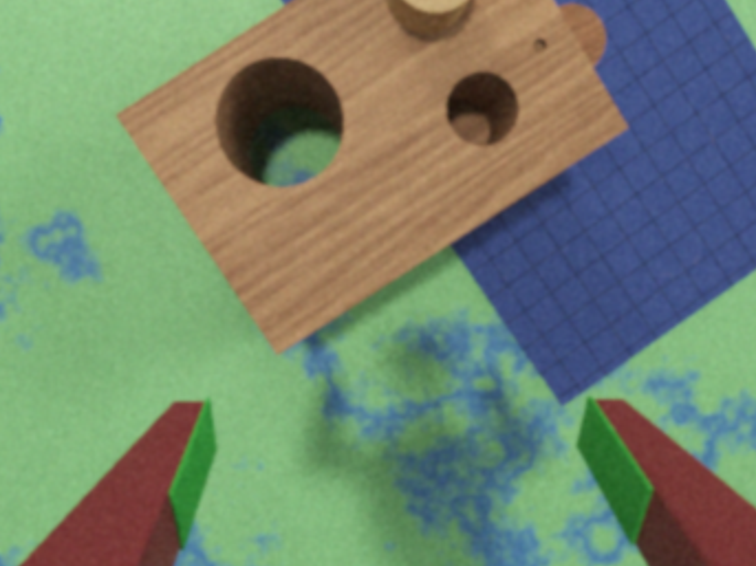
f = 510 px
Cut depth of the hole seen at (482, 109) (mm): 41 mm
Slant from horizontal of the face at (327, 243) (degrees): 0 deg
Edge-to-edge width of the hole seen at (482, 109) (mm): 30 mm
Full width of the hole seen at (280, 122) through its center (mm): 51 mm
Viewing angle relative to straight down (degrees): 7 deg
